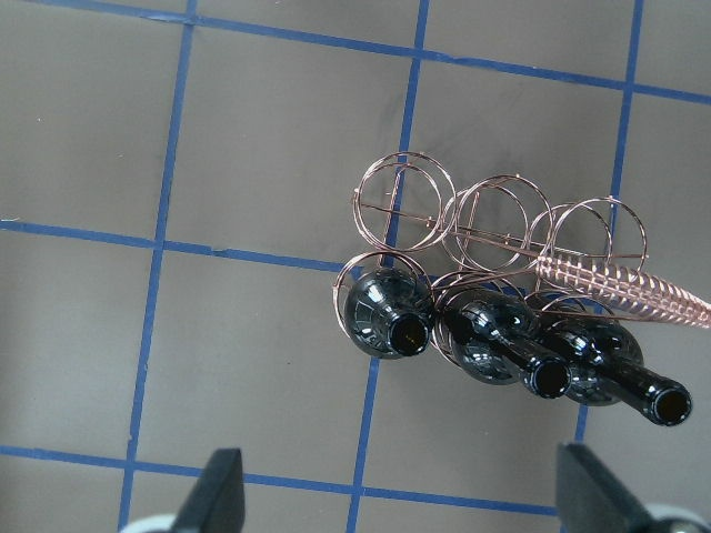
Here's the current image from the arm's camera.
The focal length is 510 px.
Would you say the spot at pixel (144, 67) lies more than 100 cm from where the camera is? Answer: No
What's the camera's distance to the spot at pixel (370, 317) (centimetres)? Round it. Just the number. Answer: 37
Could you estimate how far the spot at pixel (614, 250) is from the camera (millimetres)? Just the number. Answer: 562
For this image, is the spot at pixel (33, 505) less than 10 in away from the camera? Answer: No
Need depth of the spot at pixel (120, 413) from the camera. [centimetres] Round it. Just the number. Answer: 54
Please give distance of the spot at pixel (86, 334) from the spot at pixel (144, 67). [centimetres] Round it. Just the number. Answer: 29
